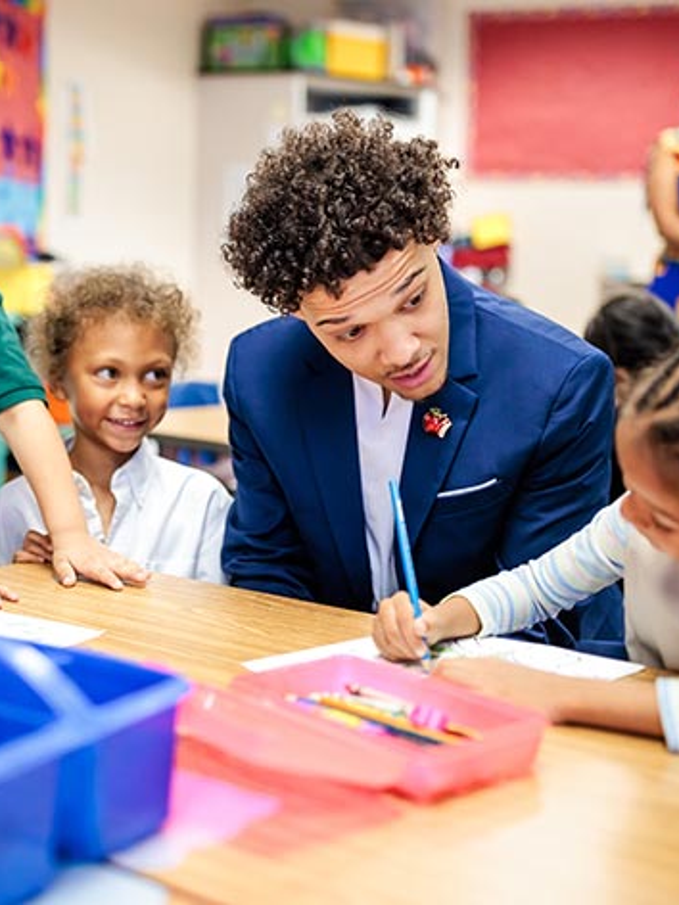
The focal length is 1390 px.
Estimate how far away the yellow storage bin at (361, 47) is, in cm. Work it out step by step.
Edges: (325, 50), (390, 50)
Real size ~ 28.9 cm
Apparent size = 390 - 325 = 65 px
Distance = focal length * real size / apparent size = 1390 * 28.9 / 65 = 618.0 cm
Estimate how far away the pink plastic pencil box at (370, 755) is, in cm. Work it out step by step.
Edges: (191, 690), (536, 757)
Real size ~ 28.0 cm
Apparent size = sqrt((536 - 191)**2 + (757 - 690)**2) = 351 px
Distance = focal length * real size / apparent size = 1390 * 28.0 / 351 = 110.9 cm
